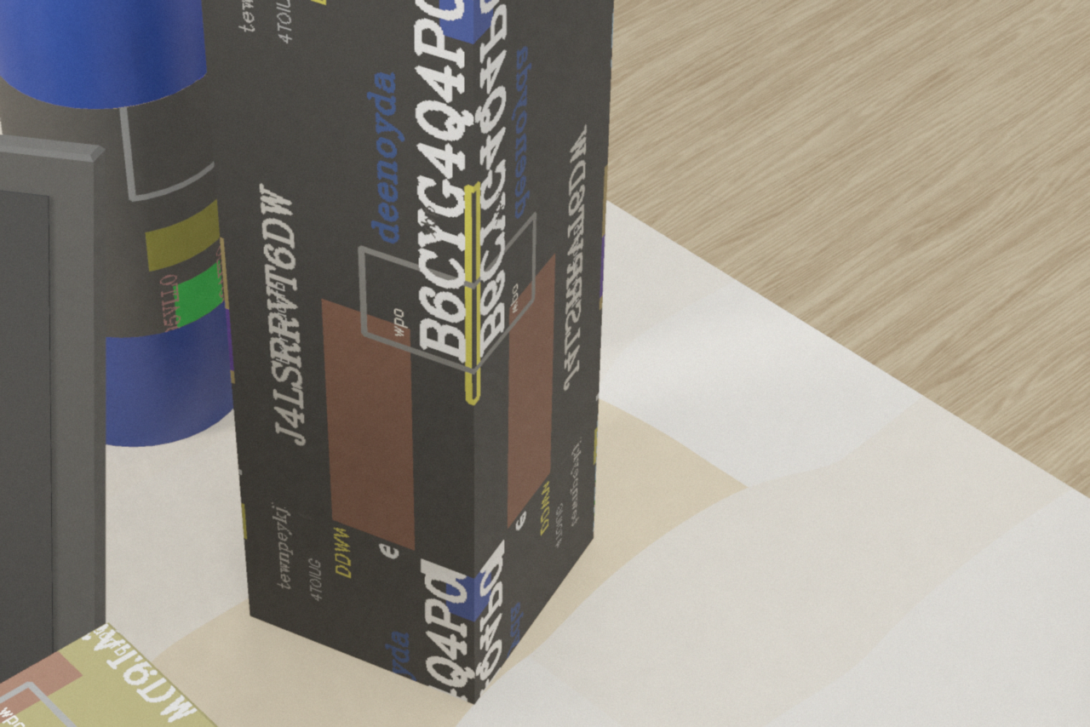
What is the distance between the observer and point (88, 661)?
39.8 cm

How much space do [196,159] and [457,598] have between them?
0.450 feet

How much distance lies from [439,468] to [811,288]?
1.514 m

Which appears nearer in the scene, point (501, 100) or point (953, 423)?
point (501, 100)

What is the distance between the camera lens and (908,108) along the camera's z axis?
7.607 feet

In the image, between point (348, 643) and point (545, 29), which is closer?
point (545, 29)

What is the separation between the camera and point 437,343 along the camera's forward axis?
0.612 m

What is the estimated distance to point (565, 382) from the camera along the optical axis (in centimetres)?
67.0

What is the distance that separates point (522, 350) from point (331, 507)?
0.220 feet

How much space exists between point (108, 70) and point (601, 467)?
0.179 m

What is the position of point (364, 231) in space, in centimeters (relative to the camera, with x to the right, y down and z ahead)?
(-4.0, -2.9, 60.2)

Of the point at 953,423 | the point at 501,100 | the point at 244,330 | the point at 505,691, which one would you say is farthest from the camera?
the point at 953,423

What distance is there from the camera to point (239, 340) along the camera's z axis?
644mm

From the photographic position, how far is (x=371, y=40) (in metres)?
0.567

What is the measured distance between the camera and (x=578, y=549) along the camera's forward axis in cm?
72.2

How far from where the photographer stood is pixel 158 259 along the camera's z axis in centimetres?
71.6

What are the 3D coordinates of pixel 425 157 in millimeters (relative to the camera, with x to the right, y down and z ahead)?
(-26, -44, 580)

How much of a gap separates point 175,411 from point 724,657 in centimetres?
16.9

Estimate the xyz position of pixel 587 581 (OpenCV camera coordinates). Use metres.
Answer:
(0.011, 0.058, 0.720)

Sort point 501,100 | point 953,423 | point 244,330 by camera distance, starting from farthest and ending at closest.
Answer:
point 953,423, point 244,330, point 501,100

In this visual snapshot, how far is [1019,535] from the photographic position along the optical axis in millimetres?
735

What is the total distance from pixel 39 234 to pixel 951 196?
1.750 meters

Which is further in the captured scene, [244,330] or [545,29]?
[244,330]
